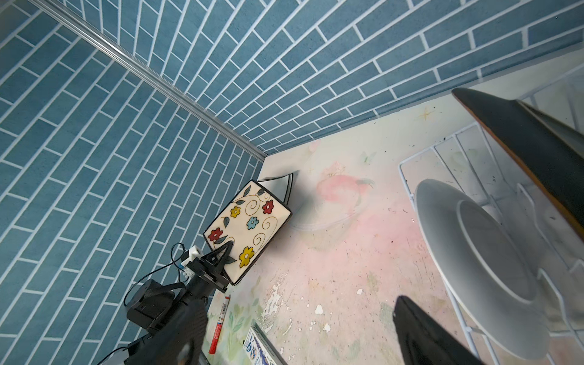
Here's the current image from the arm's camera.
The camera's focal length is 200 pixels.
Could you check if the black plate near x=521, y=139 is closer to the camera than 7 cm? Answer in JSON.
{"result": false}
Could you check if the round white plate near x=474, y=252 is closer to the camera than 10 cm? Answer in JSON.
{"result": false}
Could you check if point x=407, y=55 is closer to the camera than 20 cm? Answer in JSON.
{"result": false}
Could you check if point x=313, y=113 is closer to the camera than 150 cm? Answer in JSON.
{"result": true}
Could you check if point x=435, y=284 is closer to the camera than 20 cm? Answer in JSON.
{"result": false}
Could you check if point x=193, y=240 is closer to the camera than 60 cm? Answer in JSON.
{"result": false}
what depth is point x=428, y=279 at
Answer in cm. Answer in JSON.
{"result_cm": 32.2}
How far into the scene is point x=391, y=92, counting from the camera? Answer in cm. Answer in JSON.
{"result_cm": 50.1}
